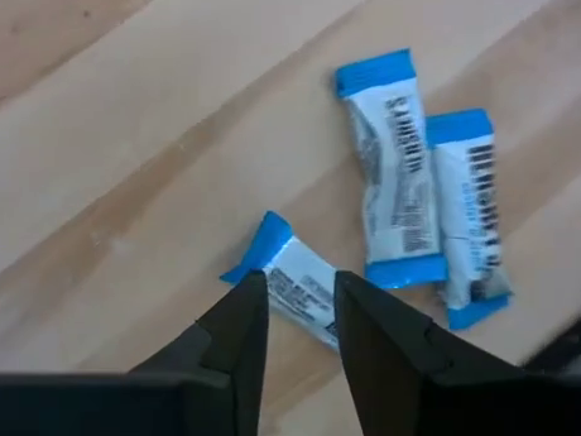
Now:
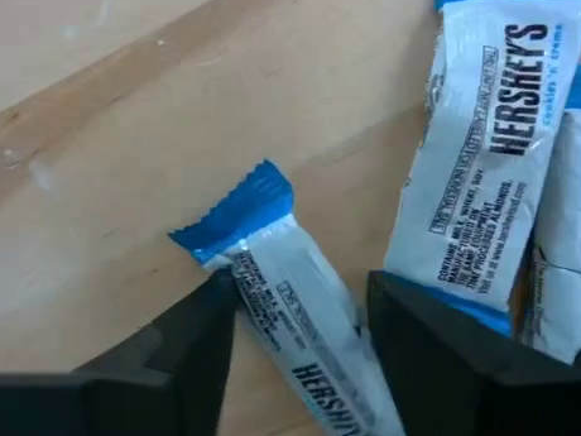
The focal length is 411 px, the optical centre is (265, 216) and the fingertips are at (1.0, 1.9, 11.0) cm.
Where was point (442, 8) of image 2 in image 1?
[348, 97]
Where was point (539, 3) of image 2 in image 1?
[394, 85]
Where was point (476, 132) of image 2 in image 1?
[397, 164]
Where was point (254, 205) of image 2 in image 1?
[270, 239]
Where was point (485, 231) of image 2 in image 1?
[418, 215]
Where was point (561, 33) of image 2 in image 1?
[412, 99]
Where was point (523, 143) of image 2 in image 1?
[419, 163]
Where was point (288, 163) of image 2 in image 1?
[280, 206]
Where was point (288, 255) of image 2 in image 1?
[301, 260]
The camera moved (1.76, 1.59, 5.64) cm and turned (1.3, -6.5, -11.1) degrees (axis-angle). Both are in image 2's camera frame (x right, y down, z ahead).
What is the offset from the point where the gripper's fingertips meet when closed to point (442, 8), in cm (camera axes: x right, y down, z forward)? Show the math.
Same point in image 1: (348, 97)
Lens distortion: small
With the camera's turn undone = (348, 97) rotated by (-1.3, 6.5, 11.1) degrees = (418, 126)
Disparity in y = 126 − 8 = 118 px
Pixels from centre = 126 − 216 = -90 px
Depth = (focal length × move down − pixels from centre × move ahead) / disparity = (411 × 1.59 − (-90) × 5.64) / 118 = (653.49 − (-507.6)) / 118 = 1161.09 / 118 = 9.8 cm
Right of the camera = (x − centre x) × depth / focal length = (442 − 265) × 9.8 / 411 = 4.2 cm
Down from the camera = (y − centre y) × depth / focal length = (8 − 216) × 9.8 / 411 = -5.0 cm
From the fingertips = (right, down, depth) − fingertips = (4.2, -5.0, 9.8) − (1.0, 1.9, 11.0) = (3.2, -6.9, -1.2) cm
Would closing now pinch that exact spot? no
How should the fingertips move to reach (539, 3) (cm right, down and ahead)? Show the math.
Same point in image 1: (394, 85)
Lens distortion: small
With the camera's turn undone = (394, 85) rotated by (-1.3, 6.5, 11.1) degrees = (469, 122)
Disparity in y = 122 − 3 = 119 px
Pixels from centre = 122 − 216 = -94 px
Depth = (focal length × move down − pixels from centre × move ahead) / disparity = (411 × 1.59 − (-94) × 5.64) / 119 = (653.49 − (-530.16)) / 119 = 1183.65 / 119 = 9.9 cm
Right of the camera = (x − centre x) × depth / focal length = (539 − 265) × 9.9 / 411 = 6.6 cm
Down from the camera = (y − centre y) × depth / focal length = (3 − 216) × 9.9 / 411 = -5.1 cm
From the fingertips = (right, down, depth) − fingertips = (6.6, -5.1, 9.9) − (1.0, 1.9, 11.0) = (5.6, -7.0, -1.1) cm
Would closing now pinch that exact spot? no
